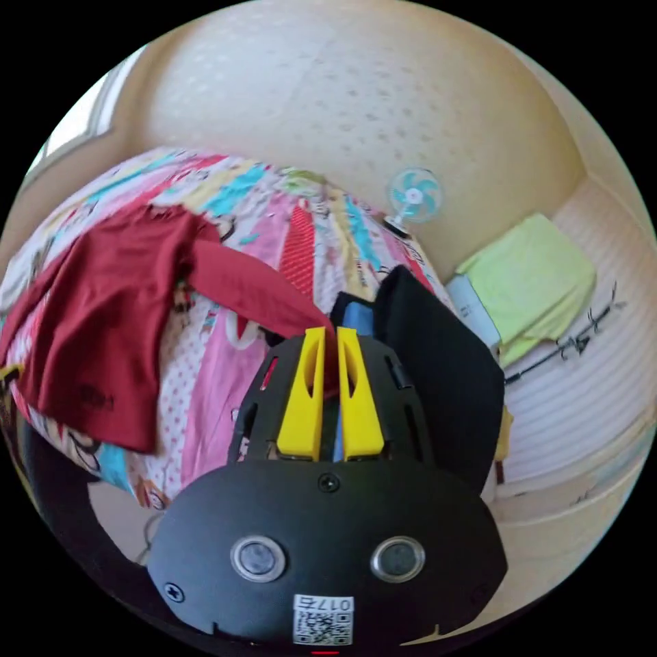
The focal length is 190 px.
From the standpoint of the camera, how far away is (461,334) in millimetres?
260

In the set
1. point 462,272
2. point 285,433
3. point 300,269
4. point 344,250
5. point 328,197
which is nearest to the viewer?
point 285,433

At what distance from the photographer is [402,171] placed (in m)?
1.016

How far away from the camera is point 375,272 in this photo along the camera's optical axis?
0.729m

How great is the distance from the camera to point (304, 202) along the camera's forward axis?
0.836 metres

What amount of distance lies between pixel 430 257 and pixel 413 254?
2.375 feet

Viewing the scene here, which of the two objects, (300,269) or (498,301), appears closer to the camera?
(300,269)

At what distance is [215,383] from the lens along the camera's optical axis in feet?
0.953

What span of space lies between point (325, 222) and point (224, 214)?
1.471 feet

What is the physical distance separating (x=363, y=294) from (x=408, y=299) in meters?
0.370

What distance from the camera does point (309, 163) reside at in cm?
106.5

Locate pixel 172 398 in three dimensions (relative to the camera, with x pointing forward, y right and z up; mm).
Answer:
(244, -259, -104)

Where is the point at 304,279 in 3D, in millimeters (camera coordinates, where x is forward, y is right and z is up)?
(529, -70, 159)

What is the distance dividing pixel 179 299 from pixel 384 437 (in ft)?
1.506

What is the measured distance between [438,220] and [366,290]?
129.9cm

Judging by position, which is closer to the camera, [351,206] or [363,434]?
[363,434]

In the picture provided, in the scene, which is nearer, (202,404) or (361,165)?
(202,404)

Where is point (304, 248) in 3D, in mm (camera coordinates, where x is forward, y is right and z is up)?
(606, -85, 295)

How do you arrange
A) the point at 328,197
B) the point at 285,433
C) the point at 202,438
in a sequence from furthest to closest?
the point at 328,197 > the point at 202,438 > the point at 285,433

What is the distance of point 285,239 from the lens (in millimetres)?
600

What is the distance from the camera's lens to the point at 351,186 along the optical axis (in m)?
1.198

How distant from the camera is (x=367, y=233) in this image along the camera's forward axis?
948mm

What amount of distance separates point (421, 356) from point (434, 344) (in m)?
0.034
